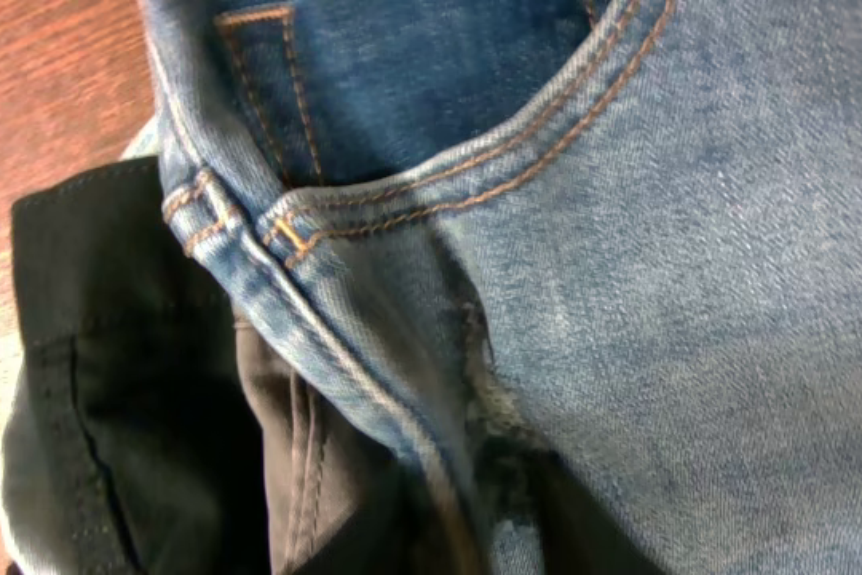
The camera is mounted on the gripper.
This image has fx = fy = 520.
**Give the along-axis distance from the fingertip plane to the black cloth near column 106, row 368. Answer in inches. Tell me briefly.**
The black cloth near column 106, row 368: 0.7 inches.

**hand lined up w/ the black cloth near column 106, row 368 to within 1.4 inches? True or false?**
false

